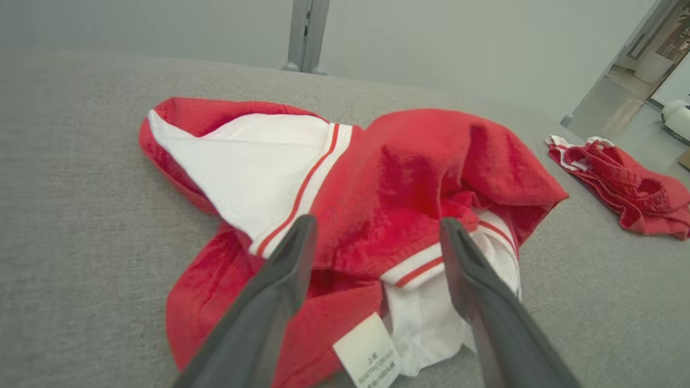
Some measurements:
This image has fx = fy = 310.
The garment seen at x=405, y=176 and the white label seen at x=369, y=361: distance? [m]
Roughly 0.093 metres in a straight line.
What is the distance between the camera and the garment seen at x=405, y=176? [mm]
I'd say 164 millimetres.
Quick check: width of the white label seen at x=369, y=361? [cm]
2.6 centimetres
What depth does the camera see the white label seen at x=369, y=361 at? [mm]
Approximately 139 millimetres.
